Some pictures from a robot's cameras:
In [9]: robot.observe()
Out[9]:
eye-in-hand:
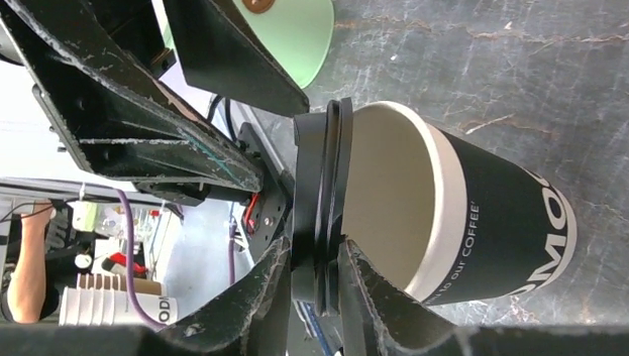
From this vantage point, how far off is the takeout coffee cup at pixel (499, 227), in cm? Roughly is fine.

16

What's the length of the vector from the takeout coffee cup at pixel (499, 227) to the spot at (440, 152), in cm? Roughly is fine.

4

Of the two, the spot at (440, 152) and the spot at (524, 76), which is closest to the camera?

spot at (440, 152)

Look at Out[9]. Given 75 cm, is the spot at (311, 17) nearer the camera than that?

Yes.

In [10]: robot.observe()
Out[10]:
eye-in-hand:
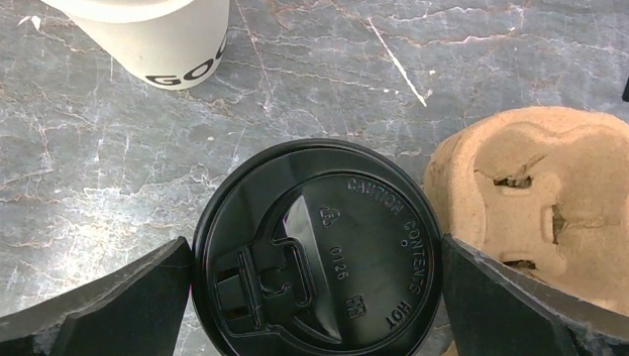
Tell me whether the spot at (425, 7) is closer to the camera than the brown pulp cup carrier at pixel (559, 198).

No.

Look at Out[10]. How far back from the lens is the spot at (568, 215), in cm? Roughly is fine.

23

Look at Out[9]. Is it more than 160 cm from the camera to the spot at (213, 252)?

No.

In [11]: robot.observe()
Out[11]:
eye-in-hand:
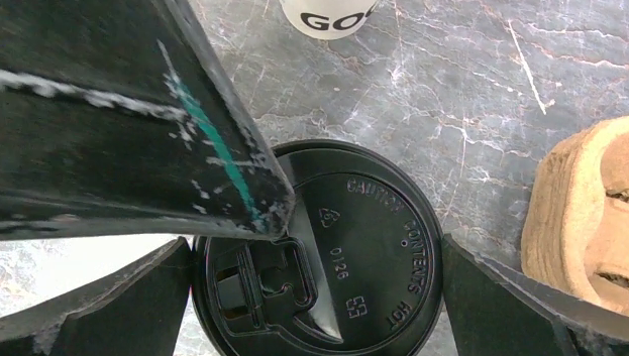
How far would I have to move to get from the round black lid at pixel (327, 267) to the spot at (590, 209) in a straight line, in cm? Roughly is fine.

13

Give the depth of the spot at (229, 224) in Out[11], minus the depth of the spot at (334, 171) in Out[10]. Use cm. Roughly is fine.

-5

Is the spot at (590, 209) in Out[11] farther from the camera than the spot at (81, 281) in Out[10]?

No.

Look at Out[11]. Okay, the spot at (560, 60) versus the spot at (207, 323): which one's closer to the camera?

spot at (207, 323)

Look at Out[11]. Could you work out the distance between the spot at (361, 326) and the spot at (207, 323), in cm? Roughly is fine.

5

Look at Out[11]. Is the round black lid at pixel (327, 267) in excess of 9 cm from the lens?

Yes.

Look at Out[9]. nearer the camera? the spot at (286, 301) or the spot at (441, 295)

spot at (286, 301)

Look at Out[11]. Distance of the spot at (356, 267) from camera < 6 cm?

No.

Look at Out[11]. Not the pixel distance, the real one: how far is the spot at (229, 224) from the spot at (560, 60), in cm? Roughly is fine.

29

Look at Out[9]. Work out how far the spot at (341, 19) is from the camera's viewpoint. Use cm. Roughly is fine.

44

